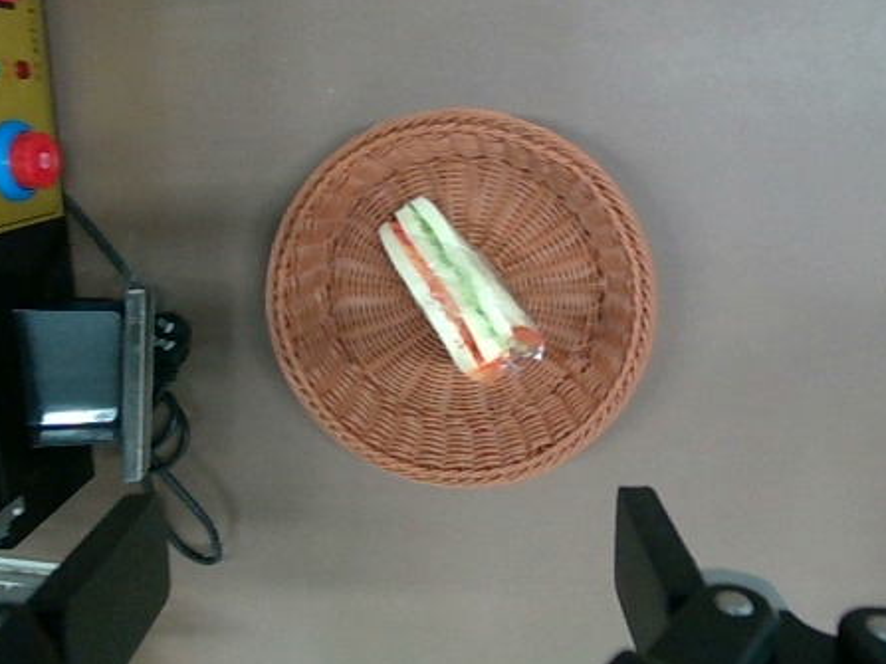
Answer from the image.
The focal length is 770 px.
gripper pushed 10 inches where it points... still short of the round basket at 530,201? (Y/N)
Y.

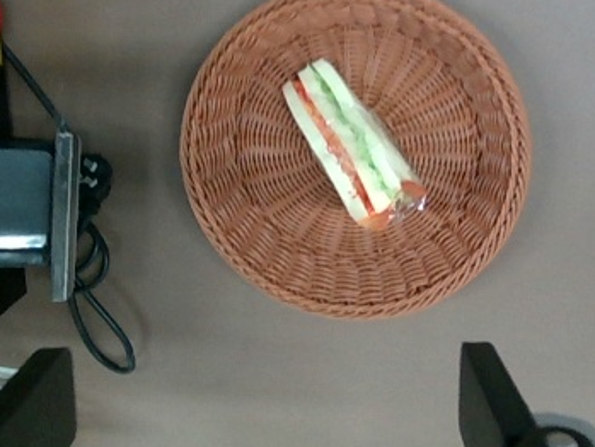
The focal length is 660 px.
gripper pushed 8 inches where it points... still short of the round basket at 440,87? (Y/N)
Y.

